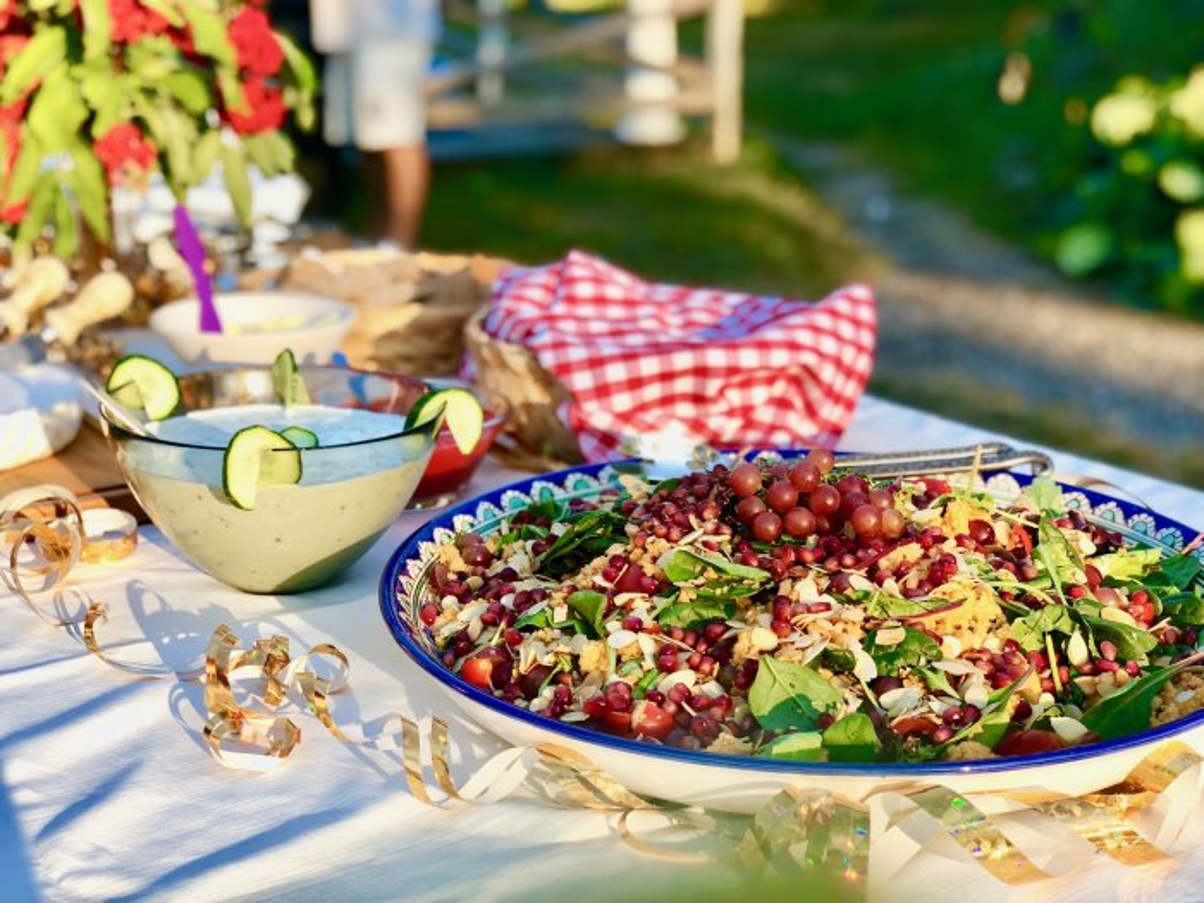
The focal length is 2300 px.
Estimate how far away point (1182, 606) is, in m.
1.554
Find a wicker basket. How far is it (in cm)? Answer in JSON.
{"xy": [399, 303], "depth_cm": 223.2}
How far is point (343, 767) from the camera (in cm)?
151.9
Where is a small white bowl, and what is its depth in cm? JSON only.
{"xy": [257, 327], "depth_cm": 216.2}
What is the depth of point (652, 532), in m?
1.567
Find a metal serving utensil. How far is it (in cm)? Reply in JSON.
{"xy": [946, 461], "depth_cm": 172.3}
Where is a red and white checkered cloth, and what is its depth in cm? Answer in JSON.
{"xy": [687, 355], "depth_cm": 194.2}
